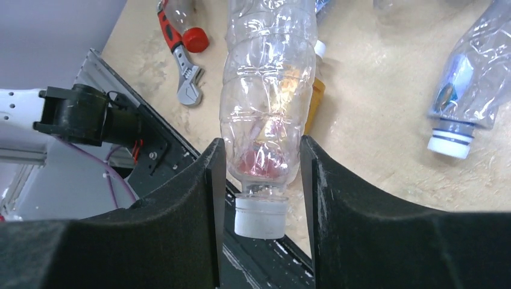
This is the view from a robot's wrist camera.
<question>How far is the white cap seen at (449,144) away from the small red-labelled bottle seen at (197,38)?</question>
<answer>approximately 38.6 cm</answer>
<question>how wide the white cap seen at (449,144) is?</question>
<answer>approximately 2.1 cm</answer>
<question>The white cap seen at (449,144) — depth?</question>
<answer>approximately 23.9 cm</answer>
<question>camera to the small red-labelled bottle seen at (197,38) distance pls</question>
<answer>approximately 43.6 cm</answer>
